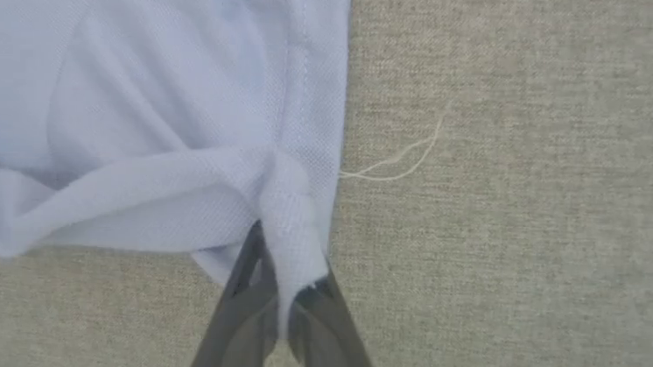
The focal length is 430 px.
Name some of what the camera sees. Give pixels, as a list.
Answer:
- loose white thread [397,160]

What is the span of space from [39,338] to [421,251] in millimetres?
150

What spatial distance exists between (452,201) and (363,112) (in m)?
0.040

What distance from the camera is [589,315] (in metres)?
0.147

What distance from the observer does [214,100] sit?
0.418ft

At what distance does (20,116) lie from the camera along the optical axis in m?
0.144

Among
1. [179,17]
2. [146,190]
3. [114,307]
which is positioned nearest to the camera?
[146,190]

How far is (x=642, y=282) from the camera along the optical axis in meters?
0.146

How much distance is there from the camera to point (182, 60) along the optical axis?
12.8cm

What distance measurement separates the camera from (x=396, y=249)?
14.8 centimetres

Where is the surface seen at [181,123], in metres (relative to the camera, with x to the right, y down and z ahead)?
(-0.044, -0.019, 0.129)

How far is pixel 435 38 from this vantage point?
0.465 ft

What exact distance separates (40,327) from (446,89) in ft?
0.572

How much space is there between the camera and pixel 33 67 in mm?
142

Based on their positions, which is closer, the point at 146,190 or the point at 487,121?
the point at 146,190

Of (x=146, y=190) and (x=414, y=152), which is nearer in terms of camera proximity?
(x=146, y=190)

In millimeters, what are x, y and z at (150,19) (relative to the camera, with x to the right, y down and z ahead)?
(-55, -52, 130)

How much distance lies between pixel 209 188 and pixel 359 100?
0.060m
